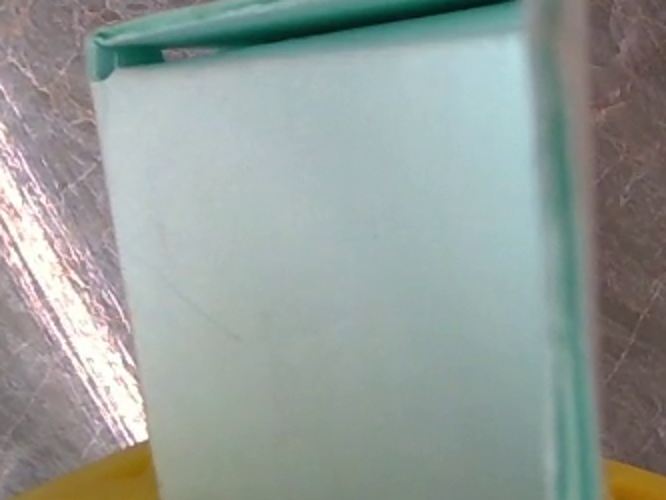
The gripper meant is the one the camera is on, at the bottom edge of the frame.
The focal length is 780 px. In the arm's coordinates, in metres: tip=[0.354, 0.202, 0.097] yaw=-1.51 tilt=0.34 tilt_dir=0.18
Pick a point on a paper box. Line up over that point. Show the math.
Paper box: pixel (339, 319)
Where the gripper would land: (409, 485)
Offset right in the image ≈ -0.004 m
Offset up in the image ≈ 0.027 m
Image right, in the arm's axes = (cos(yaw), sin(yaw)) = (cos(-1.51), sin(-1.51)) = (0.061, -0.998)
Image up, in the arm's axes = (-sin(yaw), cos(yaw)) = (0.998, 0.061)
Move = offset right × image right + offset up × image up = -0.004 × (0.061, -0.998) + 0.027 × (0.998, 0.061) = (0.027, 0.006) m
Goal = tip + move = (0.354, 0.202) + (0.027, 0.006) = (0.381, 0.208) m
Distance to move = √(0.027² + 0.006²) = 0.028 m
Lined up before moving (within 0.02 m)? 0.028 ≥ 0.02, so no
